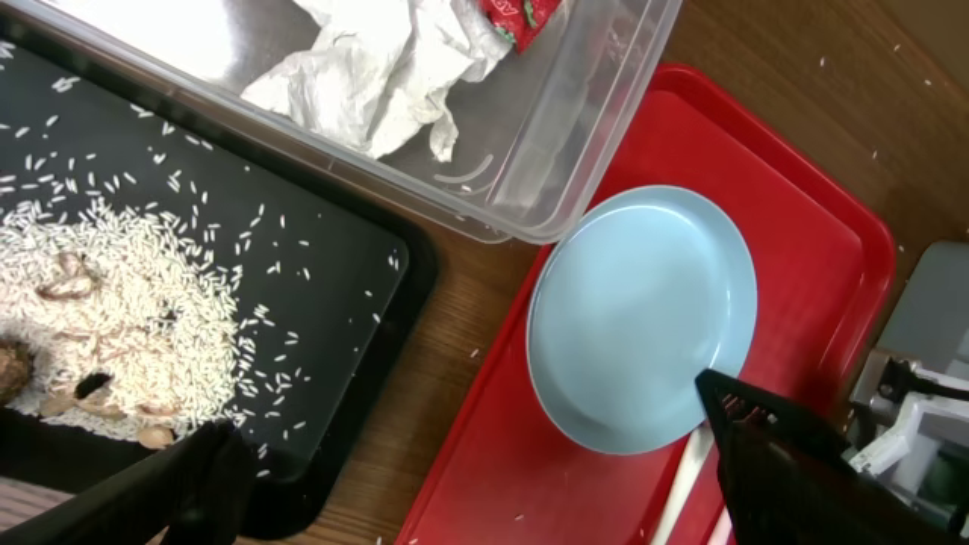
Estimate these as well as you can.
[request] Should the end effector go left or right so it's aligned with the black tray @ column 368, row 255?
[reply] left
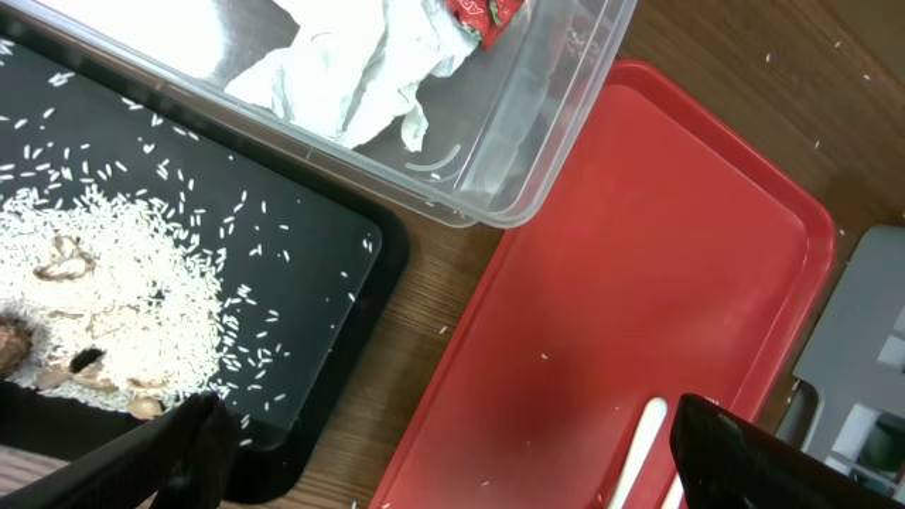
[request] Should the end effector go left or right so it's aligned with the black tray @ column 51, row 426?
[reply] left
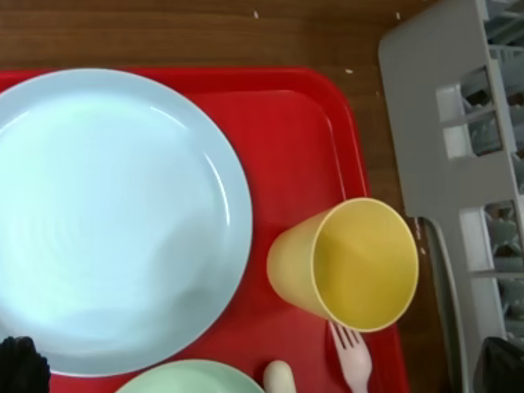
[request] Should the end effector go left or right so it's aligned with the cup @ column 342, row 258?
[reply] right
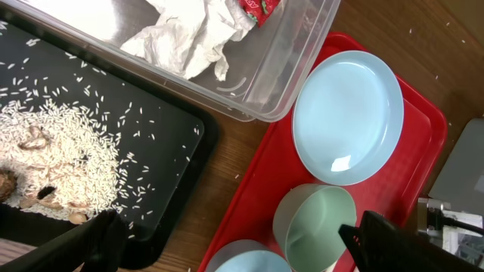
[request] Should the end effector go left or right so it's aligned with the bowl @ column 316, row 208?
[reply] right
